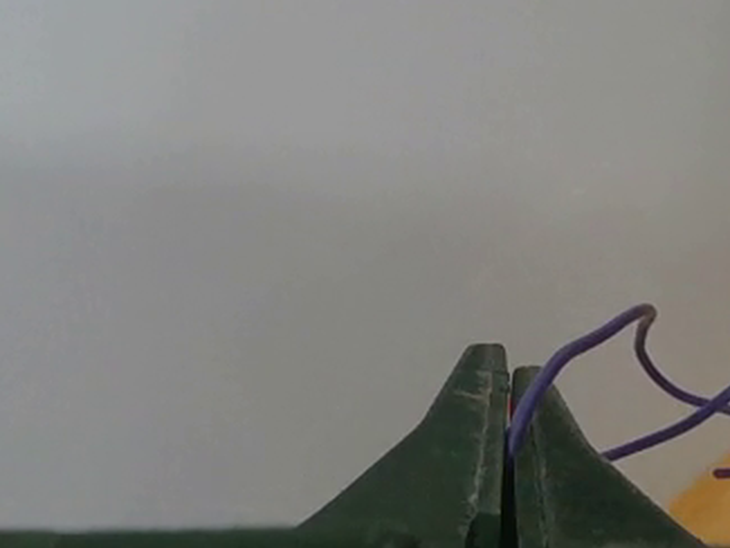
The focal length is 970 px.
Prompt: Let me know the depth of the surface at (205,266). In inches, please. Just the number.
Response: 18.4

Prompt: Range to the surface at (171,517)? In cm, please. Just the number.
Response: 55.8

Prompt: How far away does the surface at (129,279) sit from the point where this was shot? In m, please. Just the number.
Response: 0.467

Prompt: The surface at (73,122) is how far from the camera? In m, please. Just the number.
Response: 0.419

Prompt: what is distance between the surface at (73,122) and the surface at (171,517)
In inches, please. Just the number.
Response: 9.5

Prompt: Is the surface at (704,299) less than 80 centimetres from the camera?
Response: Yes

